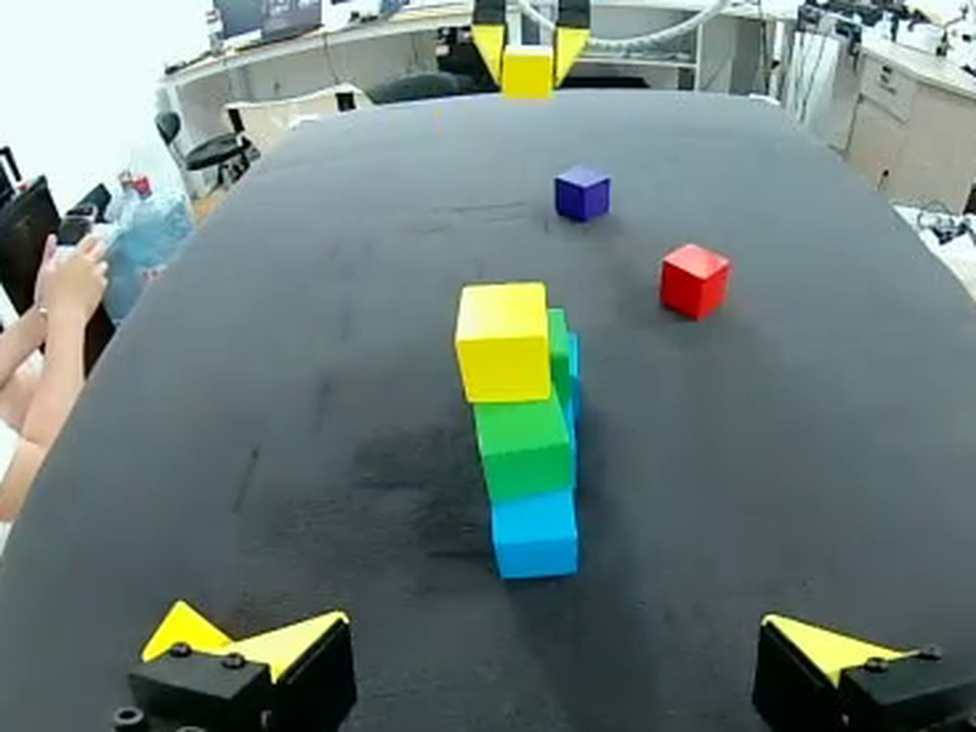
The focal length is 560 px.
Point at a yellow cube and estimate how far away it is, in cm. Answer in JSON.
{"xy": [506, 315], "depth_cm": 18.9}
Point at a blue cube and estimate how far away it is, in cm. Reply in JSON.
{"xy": [535, 533], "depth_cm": 20.1}
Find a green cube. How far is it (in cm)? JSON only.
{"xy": [522, 435], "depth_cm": 19.3}
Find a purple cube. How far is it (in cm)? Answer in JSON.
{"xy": [583, 187], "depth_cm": 38.7}
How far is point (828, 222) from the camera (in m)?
0.420
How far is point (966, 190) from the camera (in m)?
1.566
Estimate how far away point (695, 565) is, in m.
0.221
